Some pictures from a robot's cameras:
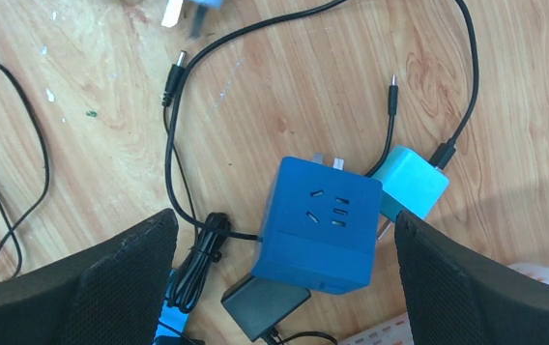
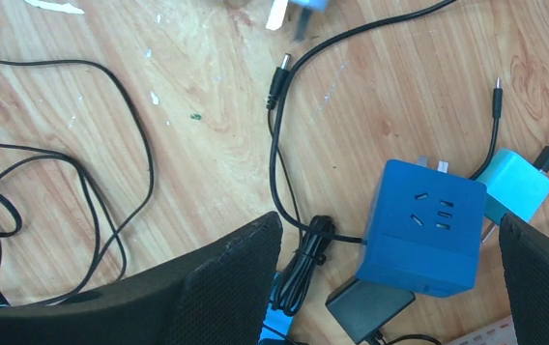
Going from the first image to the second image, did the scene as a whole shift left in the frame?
no
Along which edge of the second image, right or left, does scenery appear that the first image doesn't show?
left
